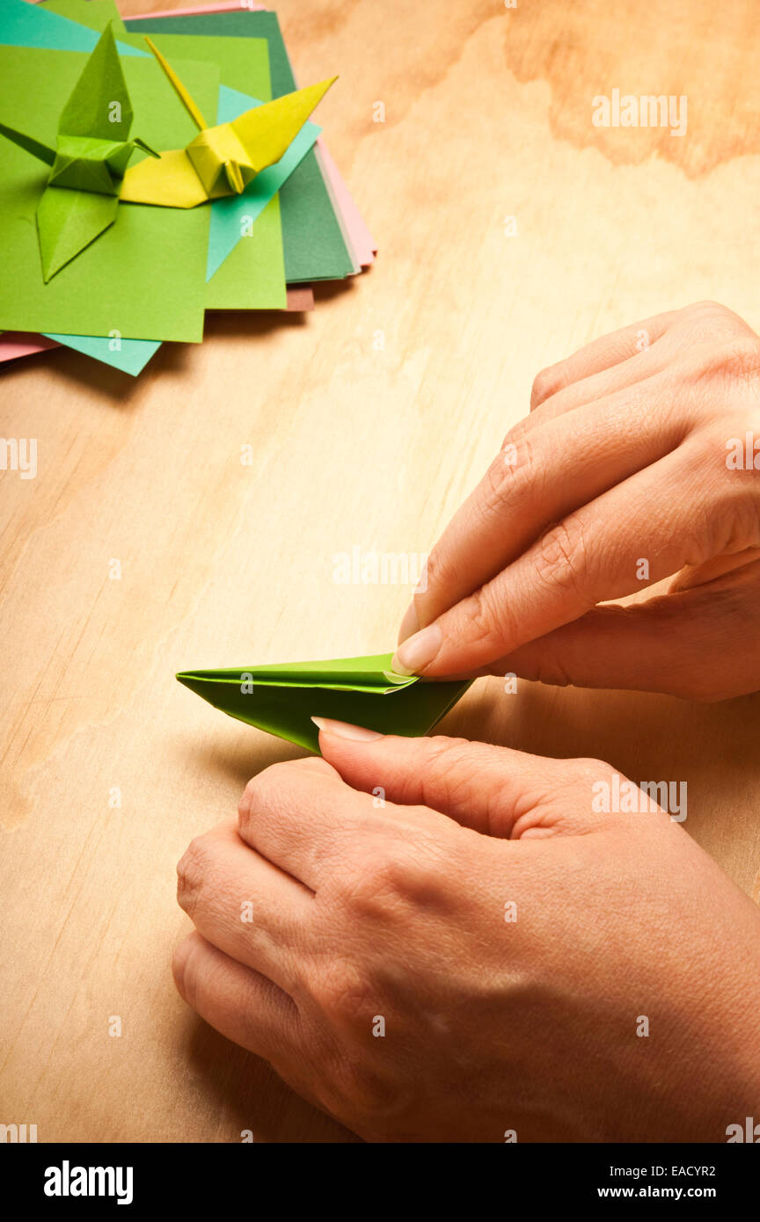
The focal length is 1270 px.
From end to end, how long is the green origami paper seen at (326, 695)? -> 6.5 cm
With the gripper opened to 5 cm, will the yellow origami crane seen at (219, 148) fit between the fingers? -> no
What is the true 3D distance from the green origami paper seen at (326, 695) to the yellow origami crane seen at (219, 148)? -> 17.3 cm
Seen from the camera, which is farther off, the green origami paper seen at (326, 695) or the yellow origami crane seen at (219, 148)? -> the yellow origami crane
